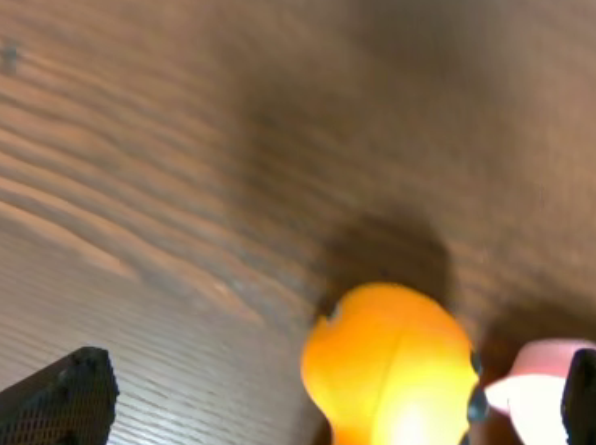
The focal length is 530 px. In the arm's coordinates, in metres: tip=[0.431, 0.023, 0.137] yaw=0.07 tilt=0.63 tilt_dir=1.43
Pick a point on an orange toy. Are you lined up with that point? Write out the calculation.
Orange toy: pixel (388, 360)
Where the gripper would land if lowered vertically: (278, 316)
Error right in the image ≈ 0.035 m
Error up in the image ≈ -0.010 m
Image right, in the arm's axes = (cos(yaw), sin(yaw)) = (cos(0.07), sin(0.07)) = (0.998, 0.070)
Image up, in the arm's axes = (-sin(yaw), cos(yaw)) = (-0.070, 0.998)
Move = error right × image right + error up × image up = 0.035 × (0.998, 0.070) + (-0.010) × (-0.070, 0.998) = (0.036, -0.008) m
Goal = tip + move = (0.431, 0.023) + (0.036, -0.008) = (0.467, 0.015) m
Length of the move = √(0.036² + (-0.008)²) = 0.037 m
Lined up (within 0.02 m)? 0.037 ≥ 0.02, so no
